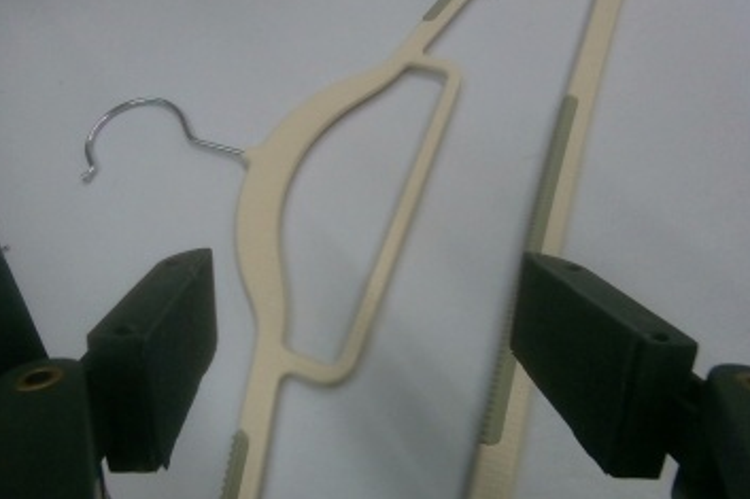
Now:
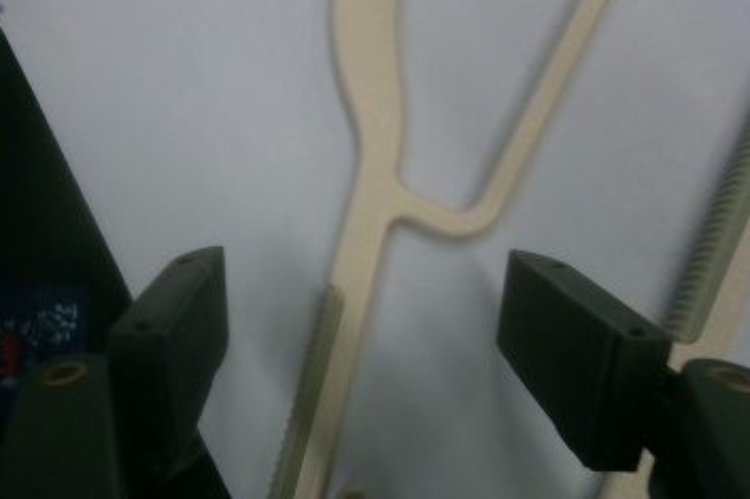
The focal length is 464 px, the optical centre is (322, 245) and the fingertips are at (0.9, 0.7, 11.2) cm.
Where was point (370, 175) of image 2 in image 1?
[265, 345]
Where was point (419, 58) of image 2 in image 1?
[296, 257]
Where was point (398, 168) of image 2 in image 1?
[284, 338]
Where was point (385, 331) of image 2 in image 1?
[282, 462]
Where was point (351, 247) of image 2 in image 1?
[253, 400]
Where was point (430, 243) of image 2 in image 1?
[311, 389]
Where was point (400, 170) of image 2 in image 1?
[286, 339]
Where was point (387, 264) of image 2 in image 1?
[280, 409]
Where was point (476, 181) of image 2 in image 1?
[339, 341]
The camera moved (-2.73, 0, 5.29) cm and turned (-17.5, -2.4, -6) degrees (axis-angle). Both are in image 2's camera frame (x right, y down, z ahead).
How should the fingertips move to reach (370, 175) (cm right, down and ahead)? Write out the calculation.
In image 1: (265, 345)
Lens distortion: small
Corrected for the turn = (265, 345) rotated by (17.5, 2.4, 6) degrees = (283, 196)
Disparity in x = 283 - 370 = -87 px
Pixels from centre = 283 - 322 = -39 px
Depth = (focal length · move right - pixels from centre · move ahead) / disparity = (464 · (-2.73) - (-39) · 5.29) / (-87) = (-1266.72 - (-206.31)) / (-87) = -1060.41 / (-87) = 12.2 cm
Right of the camera = (x - centre x) · depth / focal length = (370 - 322) · 12.2 / 464 = 1.3 cm
Down from the camera = (y - centre y) · depth / focal length = (175 - 245) · 12.2 / 464 = -1.8 cm
From the fingertips = (right, down, depth) - fingertips = (1.3, -1.8, 12.2) - (0.9, 0.7, 11.2) = (0.4, -2.5, 1.0) cm
If I closed now, would that point be between the fingertips? no
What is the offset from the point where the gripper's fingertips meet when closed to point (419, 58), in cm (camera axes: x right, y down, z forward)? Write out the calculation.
In image 1: (296, 257)
Lens distortion: small
Corrected for the turn = (296, 257) rotated by (17.5, 2.4, 6) degrees = (321, 110)
Disparity in x = 321 - 419 = -98 px
Pixels from centre = 321 - 322 = -1 px
Depth = (focal length · move right - pixels from centre · move ahead) / disparity = (464 · (-2.73) - (-1) · 5.29) / (-98) = (-1266.72 - (-5.29)) / (-98) = -1261.43 / (-98) = 12.9 cm
Right of the camera = (x - centre x) · depth / focal length = (419 - 322) · 12.9 / 464 = 2.7 cm
Down from the camera = (y - centre y) · depth / focal length = (58 - 245) · 12.9 / 464 = -5.2 cm
From the fingertips = (right, down, depth) - fingertips = (2.7, -5.2, 12.9) - (0.9, 0.7, 11.2) = (1.8, -5.9, 1.7) cm
If I closed now, would that point be between the fingertips? no
